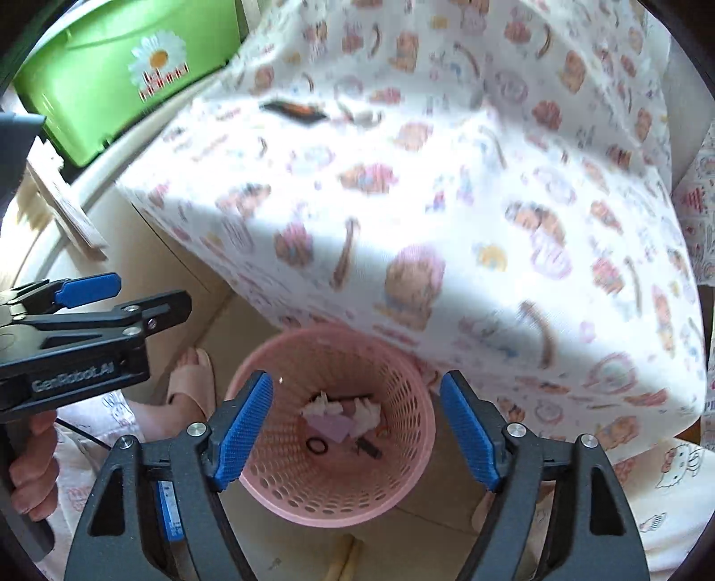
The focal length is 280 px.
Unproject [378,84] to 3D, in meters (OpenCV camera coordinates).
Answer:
(0.020, -0.207, 0.202)

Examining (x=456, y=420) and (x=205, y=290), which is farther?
(x=205, y=290)

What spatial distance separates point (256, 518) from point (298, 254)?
54.0 centimetres

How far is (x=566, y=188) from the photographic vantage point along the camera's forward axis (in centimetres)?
13.3

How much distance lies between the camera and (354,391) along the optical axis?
1.578ft

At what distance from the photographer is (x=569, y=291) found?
98 mm

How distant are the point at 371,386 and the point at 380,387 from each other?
0.098 feet

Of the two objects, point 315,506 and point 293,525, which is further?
point 293,525

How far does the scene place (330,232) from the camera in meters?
0.12

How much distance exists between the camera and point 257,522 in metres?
0.38

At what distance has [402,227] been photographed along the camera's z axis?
0.12 m

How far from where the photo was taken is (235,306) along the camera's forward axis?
59.9 cm

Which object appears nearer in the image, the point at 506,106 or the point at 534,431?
the point at 506,106

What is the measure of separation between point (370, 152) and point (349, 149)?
15 millimetres

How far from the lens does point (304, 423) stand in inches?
18.06

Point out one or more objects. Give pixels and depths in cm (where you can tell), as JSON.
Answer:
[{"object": "pink perforated basket", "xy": [335, 505], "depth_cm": 26.7}, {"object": "blue box", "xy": [170, 510]}, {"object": "purple card", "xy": [330, 430], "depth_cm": 45.0}]

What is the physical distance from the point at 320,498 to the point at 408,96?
46.2 cm

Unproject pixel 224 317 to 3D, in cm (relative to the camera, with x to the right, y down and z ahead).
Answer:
(-31.1, 3.8, 58.9)
